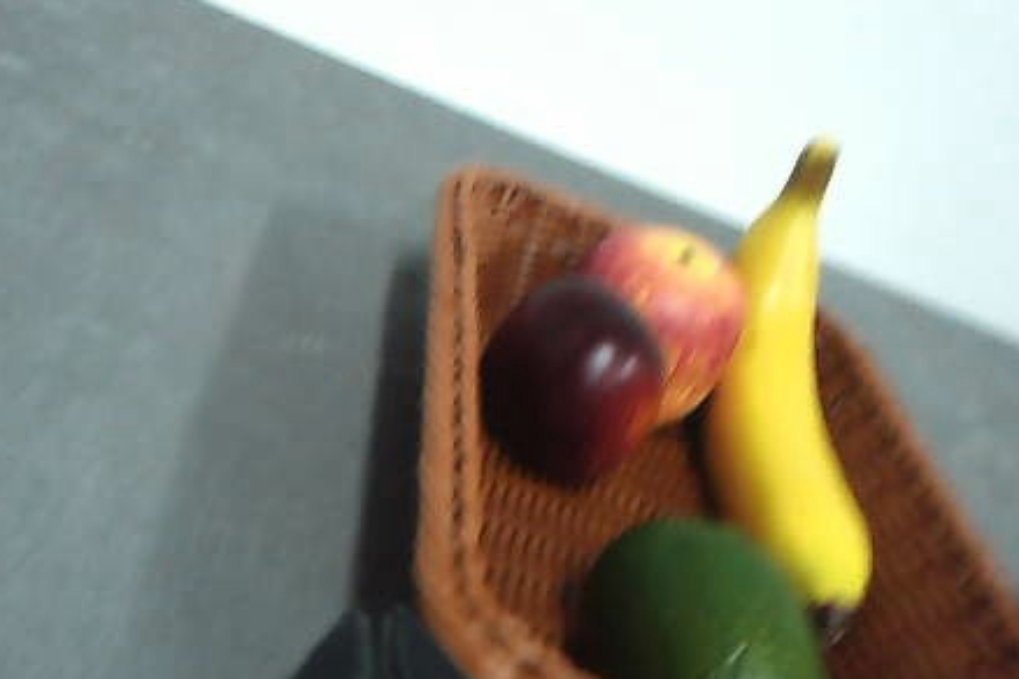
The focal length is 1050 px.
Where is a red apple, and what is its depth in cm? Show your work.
Pixel: (673, 296)
Edge pixels: (639, 225), (713, 386)
Size in pixels = √((713 − 639)² + (386 − 225)²) = 177 px
Physical size ≈ 6.8 cm
Depth = focal length × physical size / size in pixels = 1050 × 6.8 / 177 = 40.3 cm
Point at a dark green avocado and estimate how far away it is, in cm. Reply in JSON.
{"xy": [703, 626], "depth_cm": 25.9}
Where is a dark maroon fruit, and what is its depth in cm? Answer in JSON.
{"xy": [573, 377], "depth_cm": 34.3}
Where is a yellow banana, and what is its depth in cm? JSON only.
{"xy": [785, 412], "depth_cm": 38.5}
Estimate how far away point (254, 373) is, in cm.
37.3
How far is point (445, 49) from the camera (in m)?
0.705
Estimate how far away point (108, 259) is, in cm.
39.6
